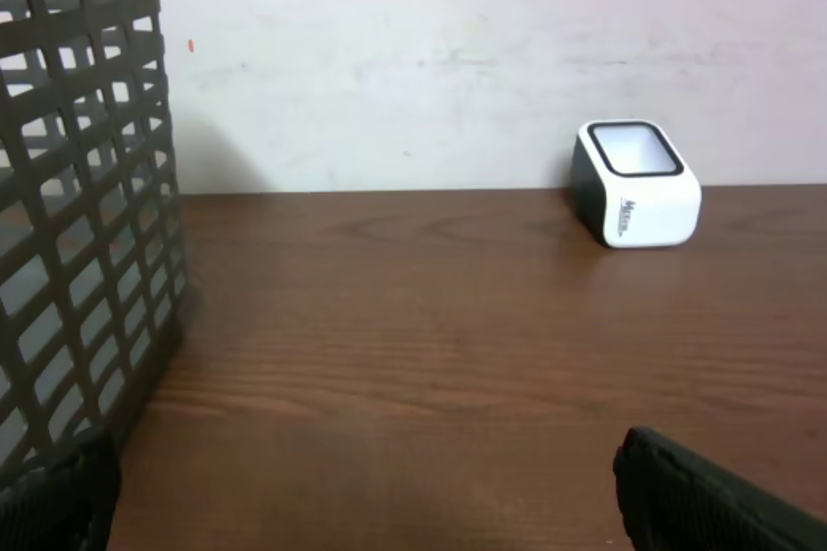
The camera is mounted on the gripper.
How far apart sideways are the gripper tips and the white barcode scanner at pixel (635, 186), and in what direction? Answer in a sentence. To line the gripper up with the white barcode scanner at pixel (635, 186), it needs to move 9.5 inches to the right.
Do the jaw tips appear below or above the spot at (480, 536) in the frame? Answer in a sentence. In the frame, the jaw tips are above the spot at (480, 536).
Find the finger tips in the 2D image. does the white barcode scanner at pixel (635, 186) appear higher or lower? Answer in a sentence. The white barcode scanner at pixel (635, 186) is higher in the 2D image.
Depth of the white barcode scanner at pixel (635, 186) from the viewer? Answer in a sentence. The white barcode scanner at pixel (635, 186) sits 18.0 inches from the camera.
